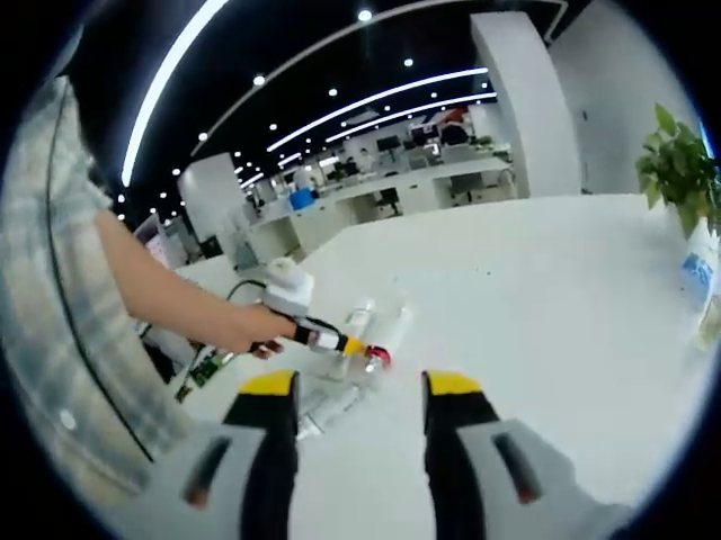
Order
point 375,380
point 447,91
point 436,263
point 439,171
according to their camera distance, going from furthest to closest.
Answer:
1. point 447,91
2. point 439,171
3. point 436,263
4. point 375,380

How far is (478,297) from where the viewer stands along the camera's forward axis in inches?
16.01

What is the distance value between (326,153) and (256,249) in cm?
290.1

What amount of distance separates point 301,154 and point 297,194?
2.676m

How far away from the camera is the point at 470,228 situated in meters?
0.703

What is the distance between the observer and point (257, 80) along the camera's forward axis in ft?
6.358

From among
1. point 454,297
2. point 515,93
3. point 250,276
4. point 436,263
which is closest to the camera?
point 454,297

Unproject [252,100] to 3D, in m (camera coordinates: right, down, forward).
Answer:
(-1.762, -2.740, 2.828)

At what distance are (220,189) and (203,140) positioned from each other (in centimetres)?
114.1

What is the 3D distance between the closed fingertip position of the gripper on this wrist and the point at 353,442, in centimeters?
19.8

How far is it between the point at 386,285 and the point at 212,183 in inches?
183.21

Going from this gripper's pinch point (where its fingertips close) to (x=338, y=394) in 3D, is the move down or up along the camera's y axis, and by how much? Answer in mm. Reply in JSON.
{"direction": "down", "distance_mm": 120}

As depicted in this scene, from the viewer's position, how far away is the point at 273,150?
15.609 feet

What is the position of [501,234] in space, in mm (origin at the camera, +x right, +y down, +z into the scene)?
(409, -98, 594)

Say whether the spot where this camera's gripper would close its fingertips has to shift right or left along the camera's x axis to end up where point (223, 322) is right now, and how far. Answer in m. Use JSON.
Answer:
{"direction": "left", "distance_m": 0.181}

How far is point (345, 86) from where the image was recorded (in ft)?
11.127

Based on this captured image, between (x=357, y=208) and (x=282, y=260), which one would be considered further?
(x=357, y=208)

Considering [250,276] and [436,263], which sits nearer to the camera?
[436,263]

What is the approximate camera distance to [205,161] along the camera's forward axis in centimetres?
358.7

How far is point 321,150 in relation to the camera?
5044mm

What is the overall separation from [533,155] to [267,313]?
2646mm

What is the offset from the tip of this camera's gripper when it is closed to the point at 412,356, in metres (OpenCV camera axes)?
(0.070, 0.082, 0.216)

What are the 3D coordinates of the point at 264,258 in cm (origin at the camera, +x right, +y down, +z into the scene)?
(-162.2, -16.9, 372.8)

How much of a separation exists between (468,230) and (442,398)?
724 mm

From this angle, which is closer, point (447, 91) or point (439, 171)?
point (439, 171)

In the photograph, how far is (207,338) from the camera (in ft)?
0.782

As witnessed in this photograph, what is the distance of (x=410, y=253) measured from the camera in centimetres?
68.3
